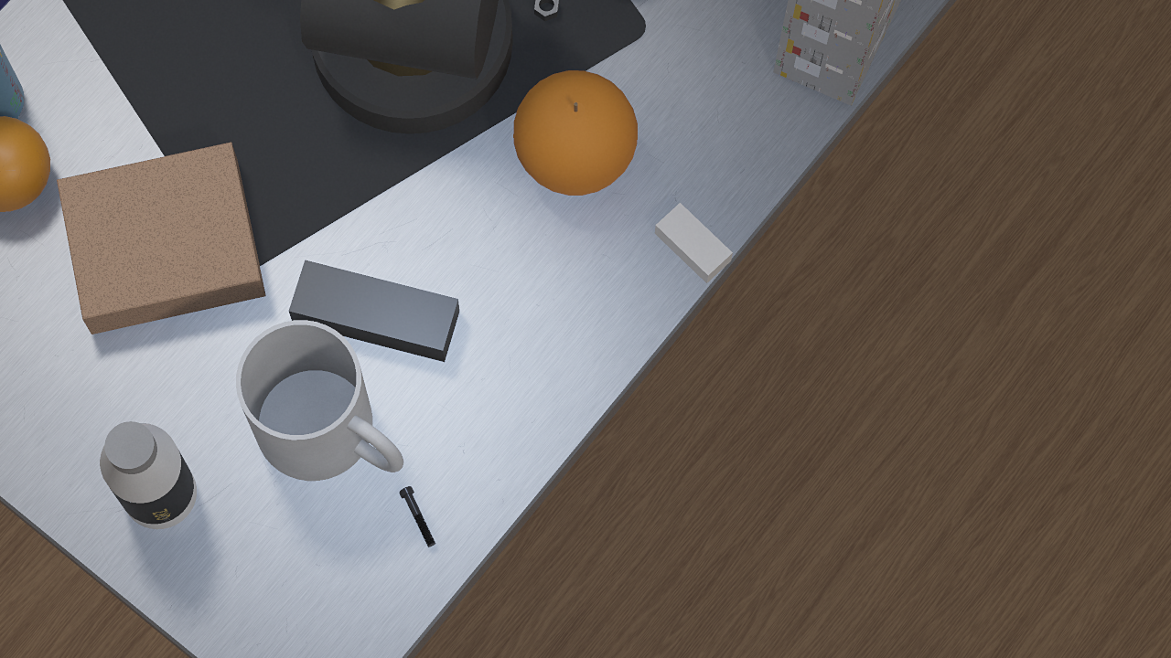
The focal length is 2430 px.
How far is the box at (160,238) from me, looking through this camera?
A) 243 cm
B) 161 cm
B) 161 cm
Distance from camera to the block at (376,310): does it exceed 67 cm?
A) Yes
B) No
A) Yes
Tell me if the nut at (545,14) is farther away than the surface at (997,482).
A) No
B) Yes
A) No
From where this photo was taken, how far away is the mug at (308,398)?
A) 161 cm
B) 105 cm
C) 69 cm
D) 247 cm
A) 161 cm
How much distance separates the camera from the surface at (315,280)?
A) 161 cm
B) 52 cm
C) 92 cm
A) 161 cm
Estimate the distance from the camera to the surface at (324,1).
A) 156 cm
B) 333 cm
A) 156 cm
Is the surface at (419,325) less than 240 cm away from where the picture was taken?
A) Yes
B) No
A) Yes
